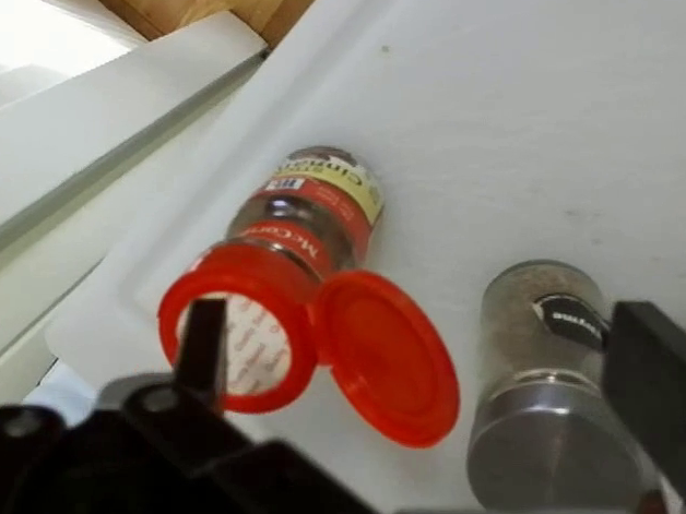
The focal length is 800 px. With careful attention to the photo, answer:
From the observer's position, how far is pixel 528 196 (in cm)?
28.6

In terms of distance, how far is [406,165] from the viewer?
29.0 cm

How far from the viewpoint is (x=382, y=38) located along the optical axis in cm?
27.5

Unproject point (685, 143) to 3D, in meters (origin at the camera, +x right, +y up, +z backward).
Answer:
(0.109, 0.037, -0.270)

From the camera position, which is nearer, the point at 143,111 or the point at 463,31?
the point at 463,31

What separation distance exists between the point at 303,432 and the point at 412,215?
113mm

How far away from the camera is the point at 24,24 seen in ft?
3.448

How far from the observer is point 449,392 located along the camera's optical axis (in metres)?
0.206

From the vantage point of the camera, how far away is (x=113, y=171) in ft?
2.426

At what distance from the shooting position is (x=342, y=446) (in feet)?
1.137

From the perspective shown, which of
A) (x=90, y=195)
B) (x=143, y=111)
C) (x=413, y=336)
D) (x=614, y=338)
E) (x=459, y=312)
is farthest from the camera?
(x=143, y=111)

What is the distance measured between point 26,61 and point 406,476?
0.838 meters

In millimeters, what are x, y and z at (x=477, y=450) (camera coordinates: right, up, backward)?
(36, -52, -220)

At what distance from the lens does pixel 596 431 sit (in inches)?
8.26

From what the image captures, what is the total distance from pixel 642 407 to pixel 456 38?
0.507 feet

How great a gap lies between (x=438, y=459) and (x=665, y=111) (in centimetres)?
16.2

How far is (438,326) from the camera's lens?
31.3cm

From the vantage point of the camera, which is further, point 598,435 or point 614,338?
point 598,435

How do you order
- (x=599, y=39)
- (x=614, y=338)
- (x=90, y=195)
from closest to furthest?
(x=614, y=338)
(x=599, y=39)
(x=90, y=195)

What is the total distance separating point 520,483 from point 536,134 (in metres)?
0.118

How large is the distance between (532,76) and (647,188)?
54 mm

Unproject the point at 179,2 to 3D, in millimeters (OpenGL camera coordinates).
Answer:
(-260, 404, -1249)

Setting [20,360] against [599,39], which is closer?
[599,39]
